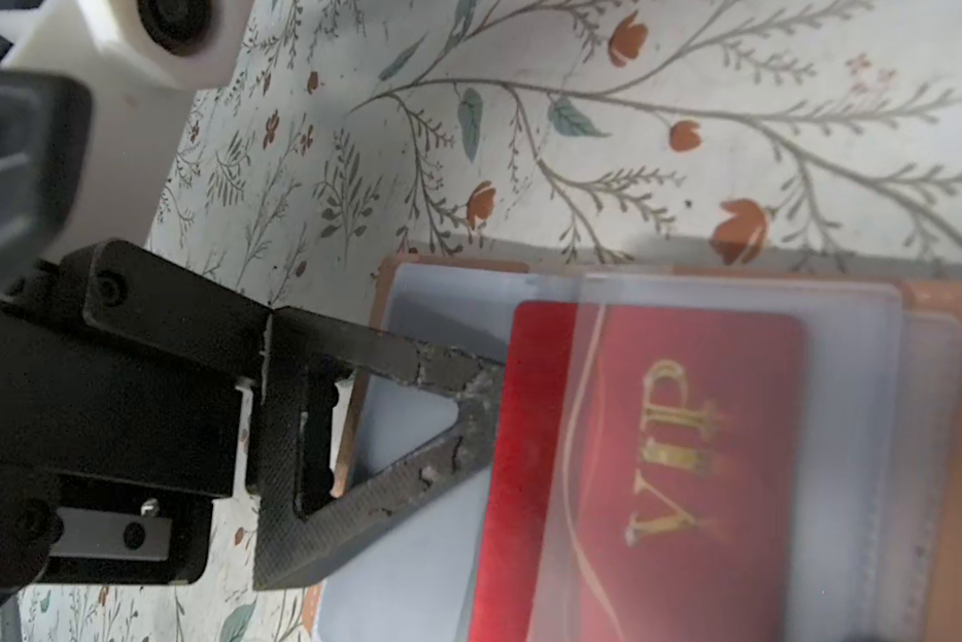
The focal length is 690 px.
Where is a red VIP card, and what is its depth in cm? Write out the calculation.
Location: (664, 560)
Opposite edges: (533, 600), (781, 637)
Span in the image = √((781 - 533)² + (637 - 600)²) = 251 px
Actual span ≈ 4.2 cm
Distance = focal length · actual span / span in the image = 690 · 4.2 / 251 = 11.5 cm
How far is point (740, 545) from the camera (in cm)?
10.4
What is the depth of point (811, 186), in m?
0.118
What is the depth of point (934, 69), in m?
0.106
